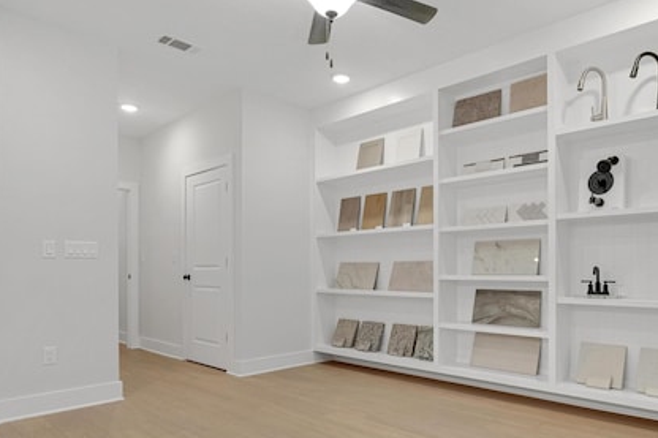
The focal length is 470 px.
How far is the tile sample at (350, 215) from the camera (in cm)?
496.9
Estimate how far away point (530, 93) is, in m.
3.613
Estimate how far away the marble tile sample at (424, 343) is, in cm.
430.1
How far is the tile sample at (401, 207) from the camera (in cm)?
451.6
